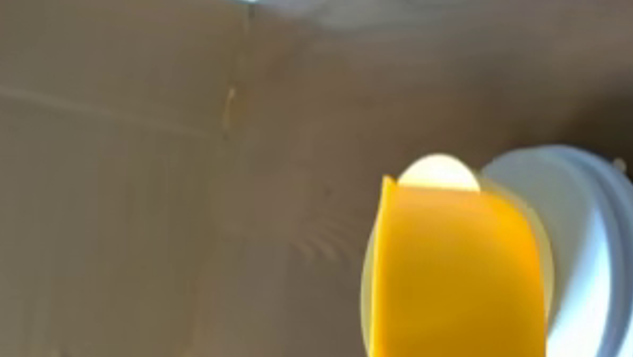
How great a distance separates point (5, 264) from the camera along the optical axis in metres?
0.990

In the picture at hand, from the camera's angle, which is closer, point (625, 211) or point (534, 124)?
point (625, 211)

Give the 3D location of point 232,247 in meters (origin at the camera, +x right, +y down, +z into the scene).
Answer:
(-0.113, 0.096, 0.945)

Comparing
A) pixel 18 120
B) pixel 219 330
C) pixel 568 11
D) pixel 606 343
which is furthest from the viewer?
pixel 18 120

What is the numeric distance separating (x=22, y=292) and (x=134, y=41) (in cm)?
39.9

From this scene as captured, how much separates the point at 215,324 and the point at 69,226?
0.264 meters

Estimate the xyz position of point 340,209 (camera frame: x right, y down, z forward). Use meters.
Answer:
(0.023, 0.029, 0.638)

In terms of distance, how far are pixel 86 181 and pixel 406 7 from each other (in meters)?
0.615

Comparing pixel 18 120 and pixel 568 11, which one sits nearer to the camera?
pixel 568 11

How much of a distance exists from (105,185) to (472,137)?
27.91 inches

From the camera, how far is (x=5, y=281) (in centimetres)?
99.0

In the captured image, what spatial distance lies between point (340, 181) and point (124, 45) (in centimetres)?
53.7

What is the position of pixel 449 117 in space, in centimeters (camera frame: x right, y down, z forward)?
(9.6, -4.2, 49.6)

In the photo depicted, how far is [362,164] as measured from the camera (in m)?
0.618

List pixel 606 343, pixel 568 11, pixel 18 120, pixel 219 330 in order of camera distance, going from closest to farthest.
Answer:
pixel 606 343 → pixel 568 11 → pixel 219 330 → pixel 18 120

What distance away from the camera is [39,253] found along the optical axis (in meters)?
1.005

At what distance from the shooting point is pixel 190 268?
42.59 inches

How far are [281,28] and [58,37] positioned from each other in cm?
33.0

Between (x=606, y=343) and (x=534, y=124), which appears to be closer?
(x=606, y=343)

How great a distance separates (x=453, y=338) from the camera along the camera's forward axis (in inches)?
4.54

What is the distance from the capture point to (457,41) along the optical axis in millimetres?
509

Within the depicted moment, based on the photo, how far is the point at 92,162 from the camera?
1031 mm

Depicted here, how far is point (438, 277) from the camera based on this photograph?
12.0 cm
